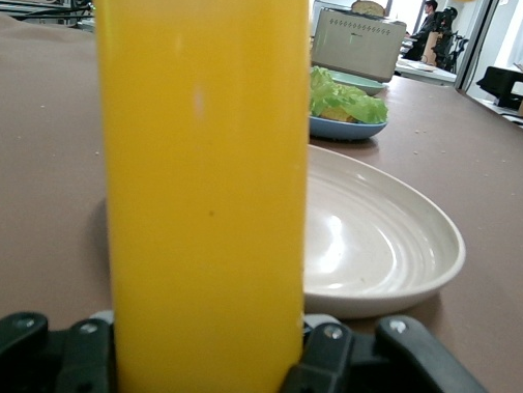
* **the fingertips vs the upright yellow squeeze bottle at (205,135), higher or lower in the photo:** Lower.
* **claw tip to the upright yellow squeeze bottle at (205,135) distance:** 11 cm.
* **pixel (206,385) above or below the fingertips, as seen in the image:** Below.
